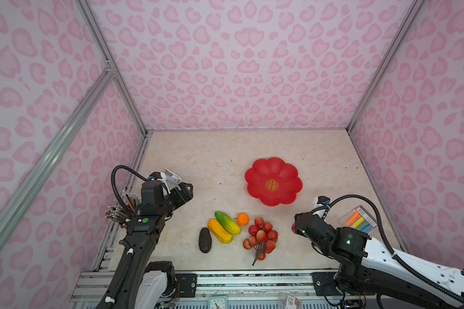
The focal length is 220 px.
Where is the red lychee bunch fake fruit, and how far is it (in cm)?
(262, 238), 76.6 cm
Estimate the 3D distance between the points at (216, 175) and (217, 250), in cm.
34.3
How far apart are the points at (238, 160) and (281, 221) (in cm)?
36.4
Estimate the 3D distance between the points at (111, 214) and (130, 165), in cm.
45.8
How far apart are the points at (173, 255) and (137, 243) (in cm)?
35.3
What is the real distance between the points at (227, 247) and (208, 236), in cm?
8.5
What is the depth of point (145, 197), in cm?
60.4
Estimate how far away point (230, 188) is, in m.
1.000
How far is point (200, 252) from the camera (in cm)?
79.9
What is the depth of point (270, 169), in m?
1.052
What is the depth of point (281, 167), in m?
1.033
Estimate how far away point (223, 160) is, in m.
1.099
